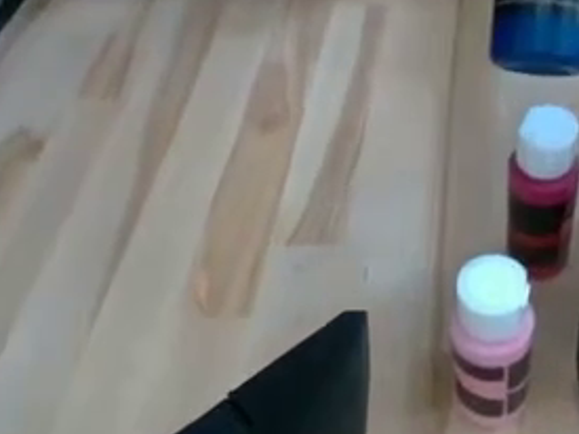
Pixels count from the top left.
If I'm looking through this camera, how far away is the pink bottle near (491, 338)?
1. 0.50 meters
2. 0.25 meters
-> 2
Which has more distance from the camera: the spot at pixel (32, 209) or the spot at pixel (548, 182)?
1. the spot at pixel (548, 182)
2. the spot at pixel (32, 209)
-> 2
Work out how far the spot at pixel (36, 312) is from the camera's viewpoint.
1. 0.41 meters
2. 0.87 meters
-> 1
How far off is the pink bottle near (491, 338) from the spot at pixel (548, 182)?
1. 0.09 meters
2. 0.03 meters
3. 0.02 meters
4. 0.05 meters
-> 1
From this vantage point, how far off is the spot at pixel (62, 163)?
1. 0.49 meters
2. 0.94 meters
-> 1
